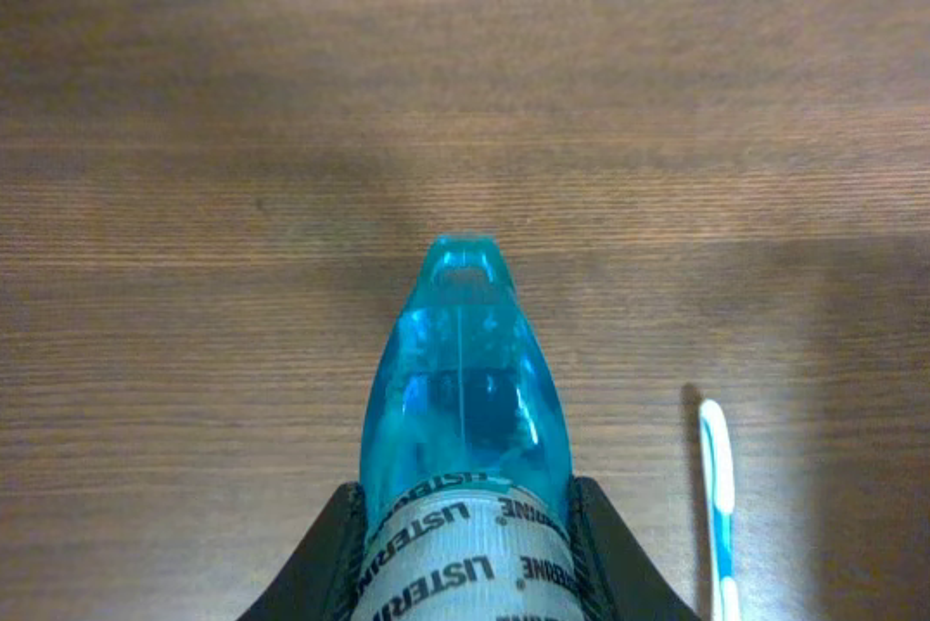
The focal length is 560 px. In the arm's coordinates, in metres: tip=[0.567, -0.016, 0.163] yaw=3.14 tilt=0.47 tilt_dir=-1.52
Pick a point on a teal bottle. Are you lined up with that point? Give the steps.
Teal bottle: at (465, 416)
Going straight down, the gripper lands at: (467, 511)
Offset right in the image ≈ 0.000 m
Offset up in the image ≈ 0.016 m
Image right, in the arm's axes = (cos(yaw), sin(yaw)) = (cos(3.14), sin(3.14)) = (-1.000, 0.002)
Image up, in the arm's axes = (-sin(yaw), cos(yaw)) = (-0.002, -1.000)
Move = offset right · image right + offset up · image up = 0.000 · (-1.000, 0.002) + 0.016 · (-0.002, -1.000) = (0.000, -0.016) m
New position = tip + move = (0.567, -0.016) + (0.000, -0.016) = (0.567, -0.032) m
Length of the move = √(0.000² + (-0.016)²) = 0.016 m
Lined up (within 0.02 m)? 0.016 < 0.02, so yes
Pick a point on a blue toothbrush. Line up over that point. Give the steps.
Blue toothbrush: at (711, 417)
Going straight down, the gripper lands at: (467, 511)
Offset right in the image ≈ 0.105 m
Offset up in the image ≈ -0.011 m (measured parallel to the ground, though from here the point appears above the landing spot)
Image right, in the arm's axes = (cos(yaw), sin(yaw)) = (cos(3.14), sin(3.14)) = (-1.000, 0.002)
Image up, in the arm's axes = (-sin(yaw), cos(yaw)) = (-0.002, -1.000)
Move = offset right · image right + offset up · image up = 0.105 · (-1.000, 0.002) + (-0.011) · (-0.002, -1.000) = (-0.105, 0.011) m
New position = tip + move = (0.567, -0.016) + (-0.105, 0.011) = (0.462, -0.005) m
Length of the move = √((-0.105)² + 0.011²) = 0.106 m
Already lined up (within 0.02 m)? 0.106 ≥ 0.02, so no
